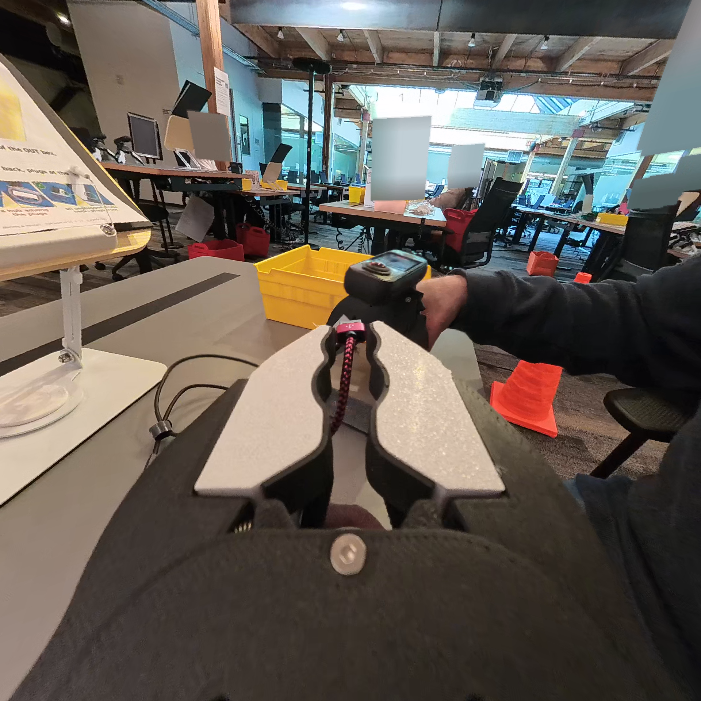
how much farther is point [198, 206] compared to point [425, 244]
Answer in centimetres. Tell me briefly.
By about 78 centimetres.

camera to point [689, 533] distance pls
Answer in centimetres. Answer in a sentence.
Point [689, 533] sits about 19 centimetres away.

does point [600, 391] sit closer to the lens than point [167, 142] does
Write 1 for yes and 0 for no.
1

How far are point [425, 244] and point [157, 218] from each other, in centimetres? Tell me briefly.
Roughly 227 centimetres in a straight line.

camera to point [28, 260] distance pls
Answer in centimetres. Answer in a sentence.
I'd say 24 centimetres.

